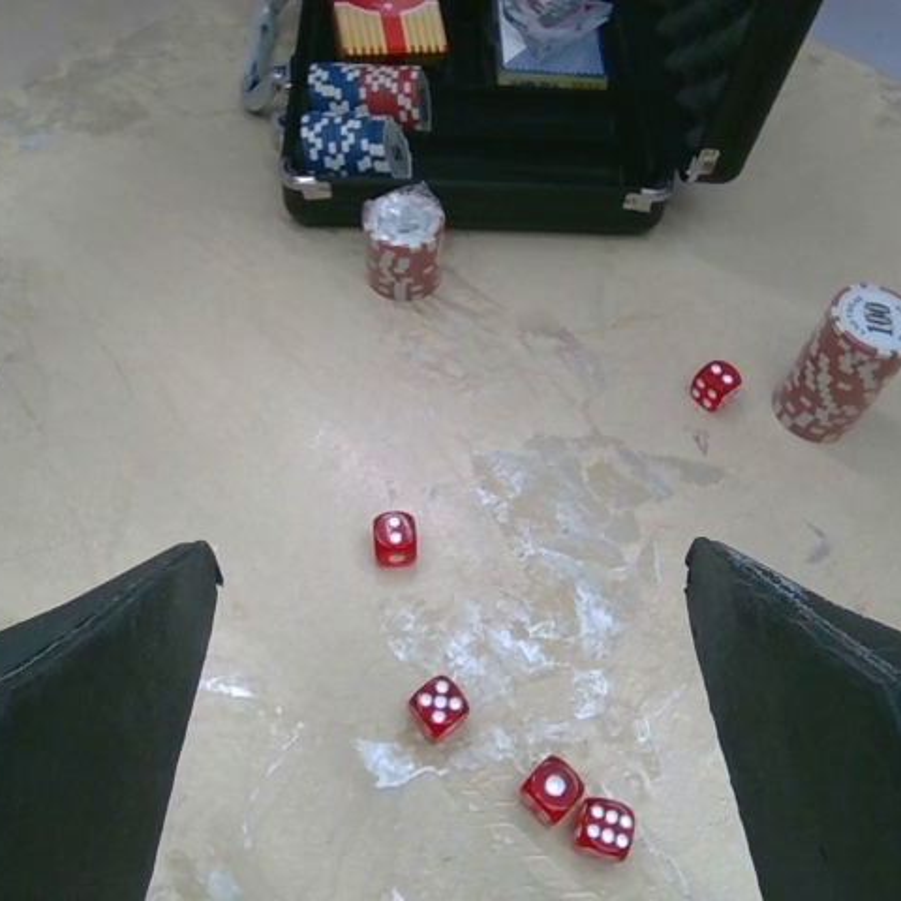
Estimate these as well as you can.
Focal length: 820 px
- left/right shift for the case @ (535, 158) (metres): 0.05 to the right
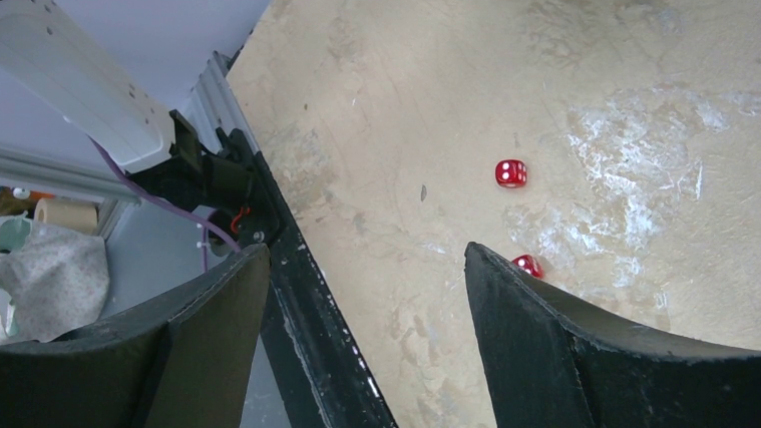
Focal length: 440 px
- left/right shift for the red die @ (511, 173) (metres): 0.11 to the right
